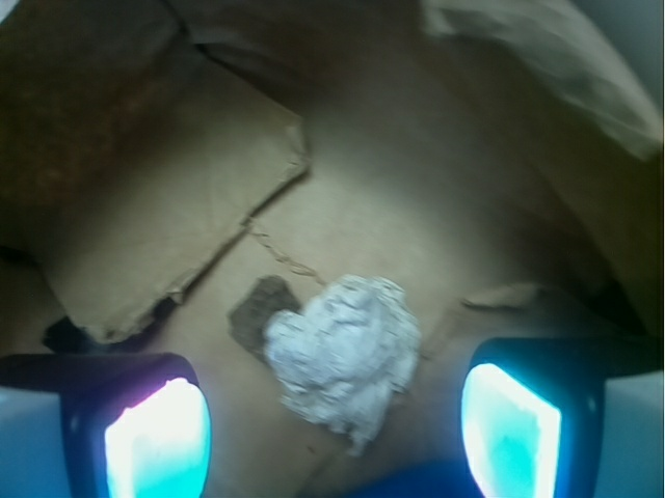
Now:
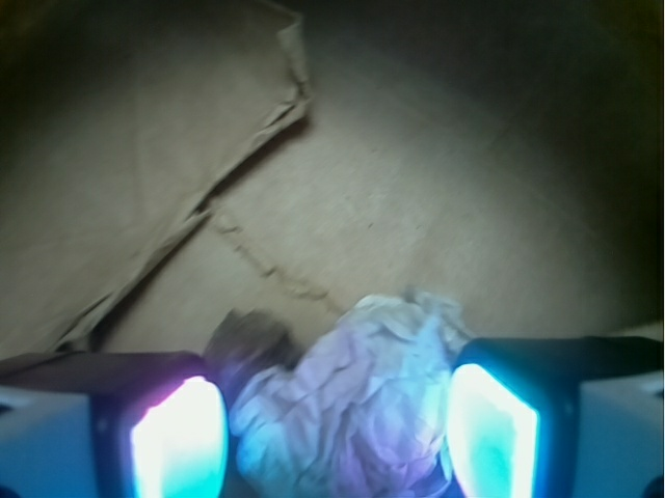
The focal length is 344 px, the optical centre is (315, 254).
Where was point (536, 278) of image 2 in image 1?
[442, 265]
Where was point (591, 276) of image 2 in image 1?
[479, 265]
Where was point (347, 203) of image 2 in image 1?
[330, 220]
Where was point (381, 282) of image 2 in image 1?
[348, 266]
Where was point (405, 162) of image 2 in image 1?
[365, 196]
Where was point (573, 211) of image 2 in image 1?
[468, 225]
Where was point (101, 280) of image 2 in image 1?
[187, 263]
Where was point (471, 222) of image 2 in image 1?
[403, 232]
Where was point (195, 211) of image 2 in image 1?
[242, 224]
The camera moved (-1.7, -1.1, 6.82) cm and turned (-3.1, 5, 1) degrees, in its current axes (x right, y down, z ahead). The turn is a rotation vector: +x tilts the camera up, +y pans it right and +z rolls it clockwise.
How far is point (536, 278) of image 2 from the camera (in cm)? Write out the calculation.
In image 1: (442, 265)
Lens distortion: too large to triangulate
Depth ≈ 9.3 cm
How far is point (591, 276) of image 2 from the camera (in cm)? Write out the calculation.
In image 1: (479, 265)
Lens distortion: too large to triangulate
Depth ≈ 9.2 cm
